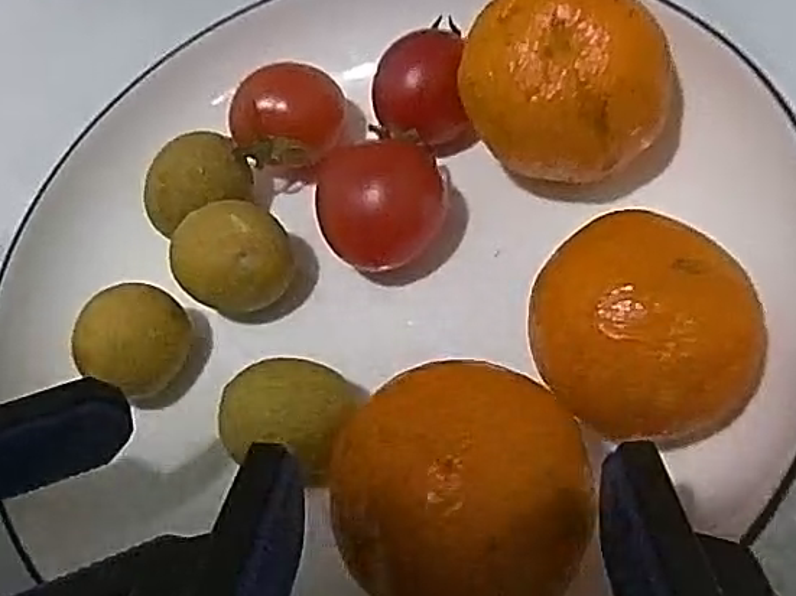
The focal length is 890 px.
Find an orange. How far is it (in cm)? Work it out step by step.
Location: (643, 319)
Edge pixels: (558, 250), (739, 412)
Size in the image = √((739 − 558)² + (412 − 250)²) = 243 px
Real size ≈ 4.2 cm
Distance from the camera = focal length × real size / size in the image = 890 × 4.2 / 243 = 15.4 cm
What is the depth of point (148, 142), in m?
0.213
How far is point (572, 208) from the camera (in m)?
0.196
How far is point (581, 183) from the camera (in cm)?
19.9
